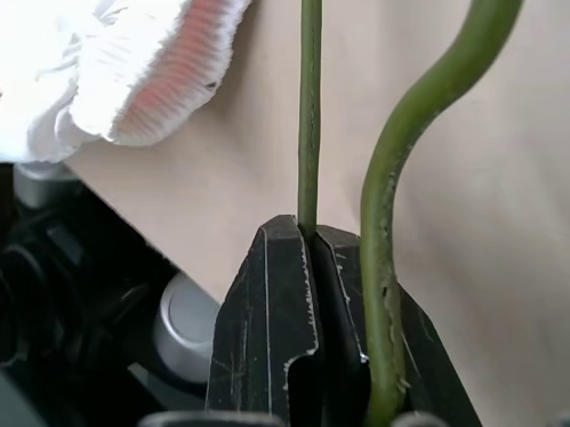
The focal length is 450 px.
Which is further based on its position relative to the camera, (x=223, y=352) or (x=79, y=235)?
(x=79, y=235)

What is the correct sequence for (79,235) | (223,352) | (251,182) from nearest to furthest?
(223,352) → (251,182) → (79,235)

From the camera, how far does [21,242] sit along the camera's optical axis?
34.7cm

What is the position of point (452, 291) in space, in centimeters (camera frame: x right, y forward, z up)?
(4.6, 12.4, -2.1)

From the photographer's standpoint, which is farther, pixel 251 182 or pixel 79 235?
pixel 79 235

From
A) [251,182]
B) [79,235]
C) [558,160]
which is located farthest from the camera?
[79,235]

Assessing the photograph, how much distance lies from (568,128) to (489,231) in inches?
1.18

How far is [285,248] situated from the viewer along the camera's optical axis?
0.240 ft

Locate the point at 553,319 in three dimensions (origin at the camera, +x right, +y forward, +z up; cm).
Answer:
(6.7, 11.4, -2.6)

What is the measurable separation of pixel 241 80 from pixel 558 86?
8.6 centimetres

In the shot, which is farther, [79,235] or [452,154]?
[79,235]

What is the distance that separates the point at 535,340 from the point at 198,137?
0.119 meters

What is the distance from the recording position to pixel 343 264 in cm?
6.9

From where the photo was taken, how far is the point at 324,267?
0.073 metres

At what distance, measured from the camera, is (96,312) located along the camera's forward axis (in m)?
0.331

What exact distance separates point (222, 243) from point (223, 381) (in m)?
0.107

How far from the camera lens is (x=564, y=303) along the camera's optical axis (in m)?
0.113

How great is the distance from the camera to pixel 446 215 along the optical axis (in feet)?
0.396

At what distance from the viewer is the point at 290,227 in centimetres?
8.0

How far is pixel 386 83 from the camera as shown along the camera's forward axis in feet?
0.396

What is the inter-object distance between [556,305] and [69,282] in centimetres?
31.9

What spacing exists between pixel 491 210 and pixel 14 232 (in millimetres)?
368

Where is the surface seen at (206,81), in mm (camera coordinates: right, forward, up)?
(-25, 140, 41)
